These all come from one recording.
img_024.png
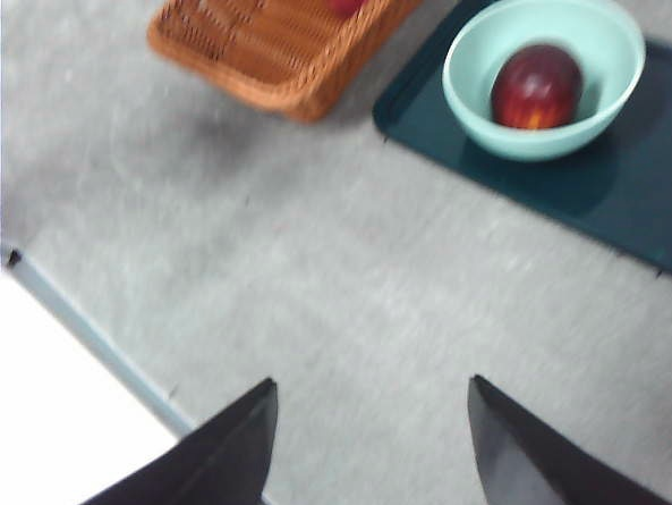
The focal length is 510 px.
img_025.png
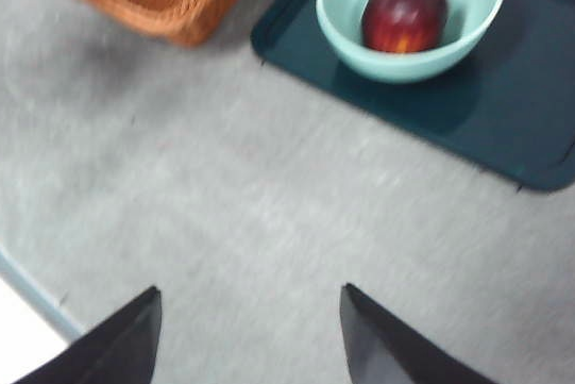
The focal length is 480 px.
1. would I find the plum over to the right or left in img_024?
Right
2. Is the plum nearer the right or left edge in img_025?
Right
